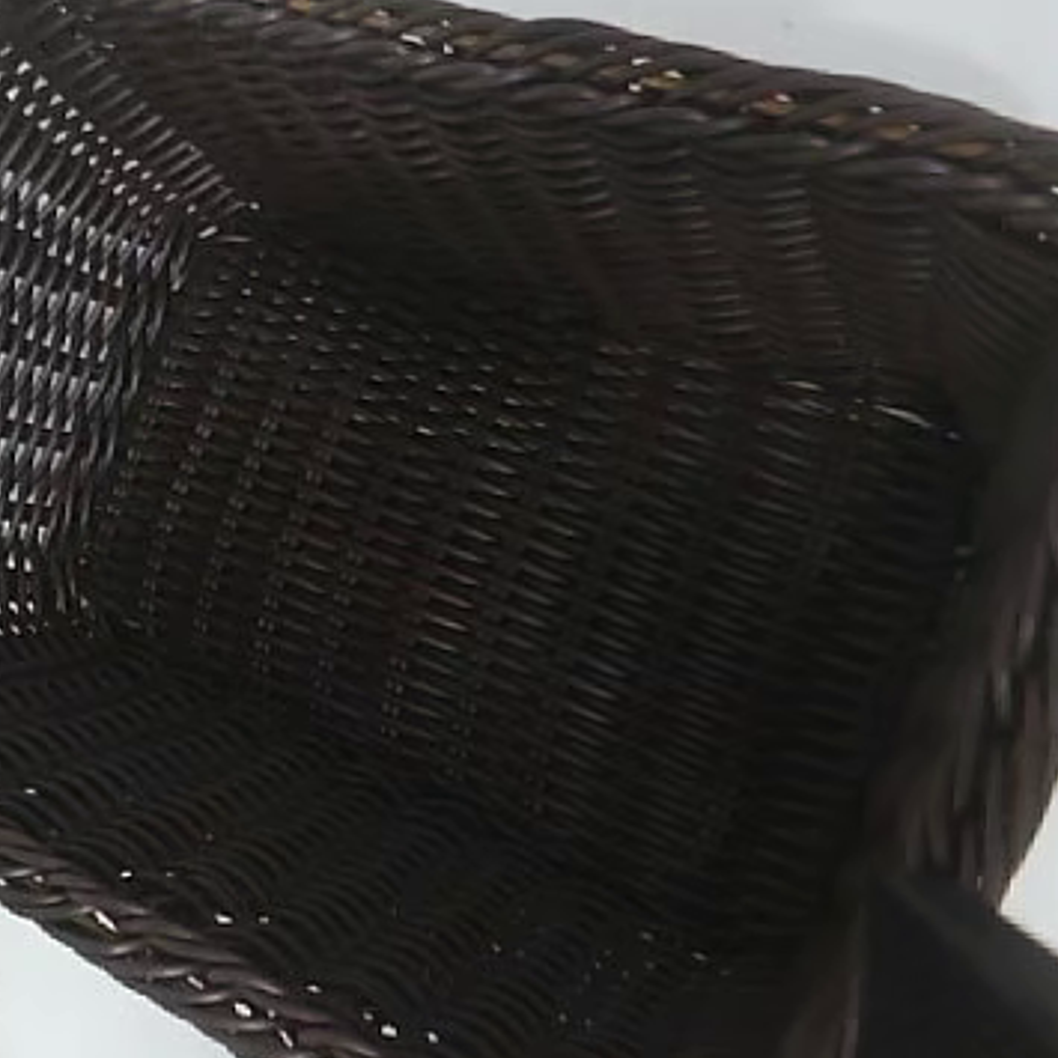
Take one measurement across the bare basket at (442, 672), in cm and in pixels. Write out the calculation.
True size ≈ 19.2 cm
Edges: (210, 1034), (626, 33)
Size in the image = √((626 − 210)² + (1034 − 33)²) = 1084 px
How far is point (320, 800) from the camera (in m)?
0.354
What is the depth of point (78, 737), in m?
0.360
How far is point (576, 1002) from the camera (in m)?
0.297
